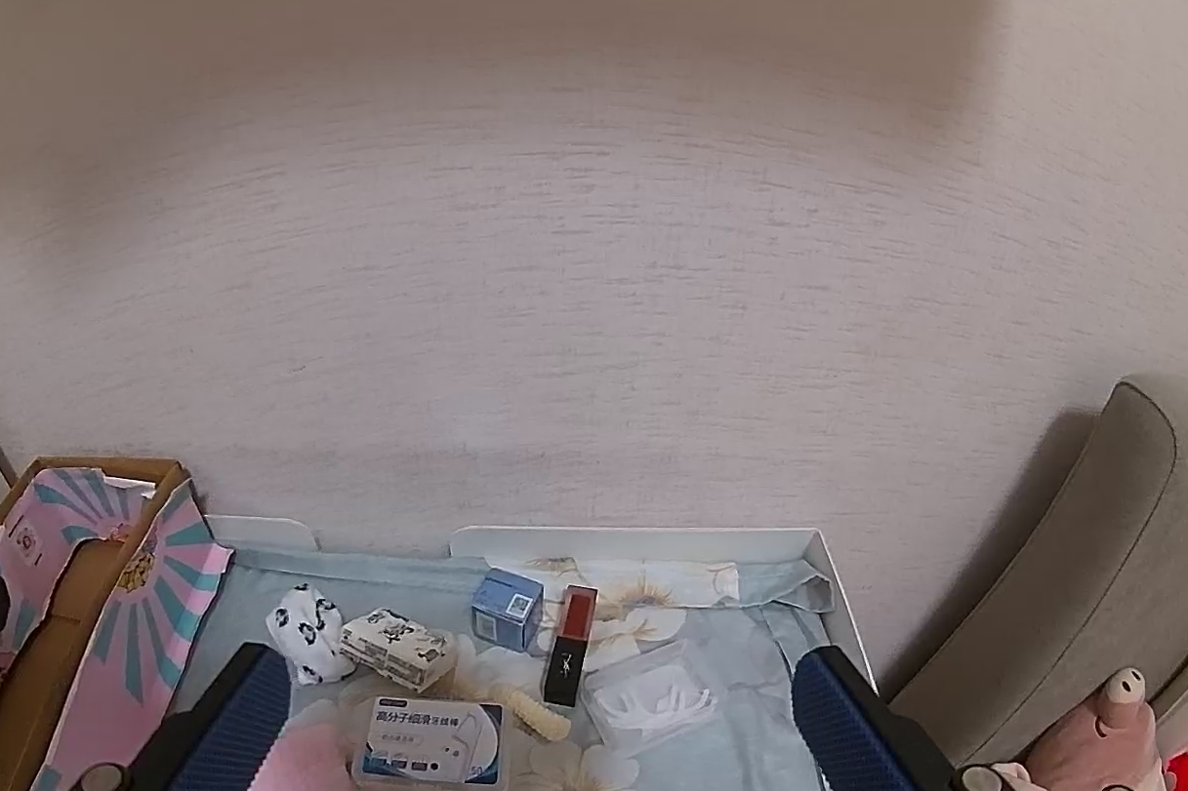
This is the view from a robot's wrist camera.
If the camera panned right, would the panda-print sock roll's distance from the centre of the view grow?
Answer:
Yes.
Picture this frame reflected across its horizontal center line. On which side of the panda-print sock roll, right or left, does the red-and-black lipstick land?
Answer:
Right.
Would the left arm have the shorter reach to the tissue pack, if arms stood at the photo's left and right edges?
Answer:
Yes.
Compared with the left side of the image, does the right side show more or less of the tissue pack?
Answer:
Less.
